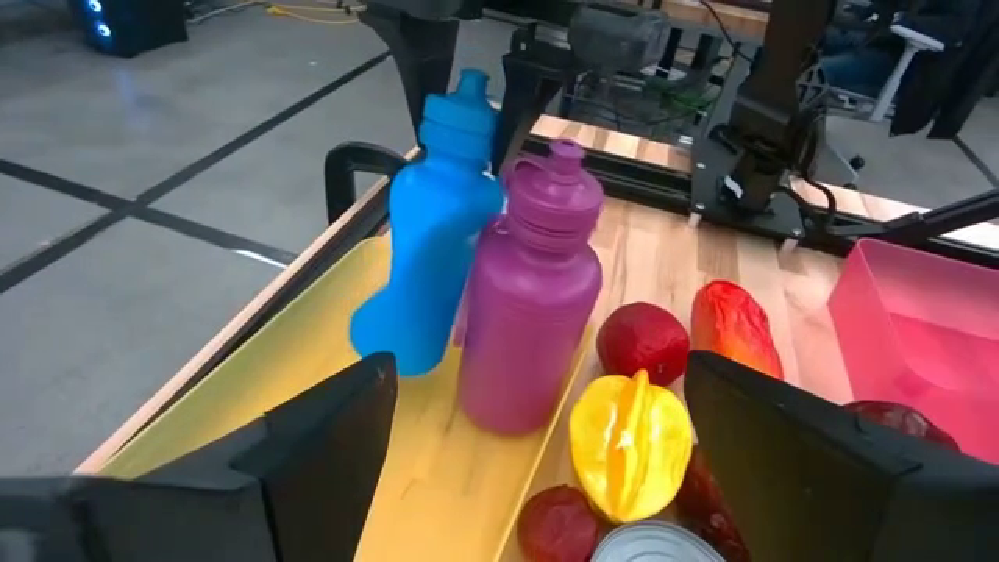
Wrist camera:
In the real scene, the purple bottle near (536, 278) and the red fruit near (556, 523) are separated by 0.131 m, point to point.
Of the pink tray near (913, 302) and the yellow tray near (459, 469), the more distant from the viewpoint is the pink tray.
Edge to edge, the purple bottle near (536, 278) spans 0.071 m.
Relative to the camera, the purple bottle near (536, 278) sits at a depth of 0.266 m.
